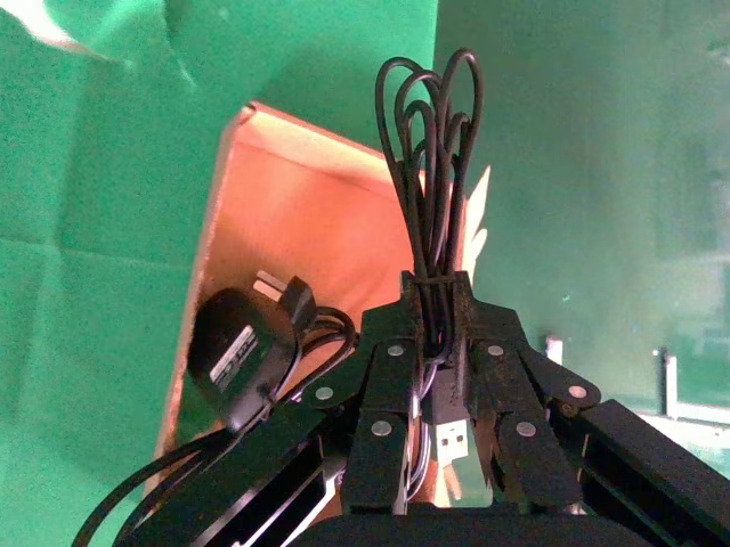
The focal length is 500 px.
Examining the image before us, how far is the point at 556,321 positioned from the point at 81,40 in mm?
1343

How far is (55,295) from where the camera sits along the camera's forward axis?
0.874ft

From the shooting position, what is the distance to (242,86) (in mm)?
332

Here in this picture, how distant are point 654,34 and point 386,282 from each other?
2073 millimetres

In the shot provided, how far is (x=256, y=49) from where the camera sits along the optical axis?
339 mm

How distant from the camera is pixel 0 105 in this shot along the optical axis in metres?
0.260

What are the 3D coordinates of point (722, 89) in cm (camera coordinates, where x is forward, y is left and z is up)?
(210.5, -160.1, 82.6)

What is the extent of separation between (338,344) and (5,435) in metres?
0.185

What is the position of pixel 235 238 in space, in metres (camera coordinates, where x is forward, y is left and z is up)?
(0.318, 0.080, 0.022)

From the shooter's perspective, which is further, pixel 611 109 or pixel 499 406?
pixel 611 109

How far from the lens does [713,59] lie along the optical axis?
204.8 centimetres

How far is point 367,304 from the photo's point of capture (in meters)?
0.370

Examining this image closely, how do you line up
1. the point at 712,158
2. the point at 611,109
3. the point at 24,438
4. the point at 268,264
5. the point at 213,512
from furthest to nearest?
the point at 712,158
the point at 611,109
the point at 268,264
the point at 24,438
the point at 213,512

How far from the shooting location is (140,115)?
11.67 inches

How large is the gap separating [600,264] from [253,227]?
4.819 ft

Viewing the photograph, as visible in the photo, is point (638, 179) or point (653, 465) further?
point (638, 179)

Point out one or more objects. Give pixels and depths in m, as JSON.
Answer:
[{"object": "box", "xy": [292, 218], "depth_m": 0.342}]

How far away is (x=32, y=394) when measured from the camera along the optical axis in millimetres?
258
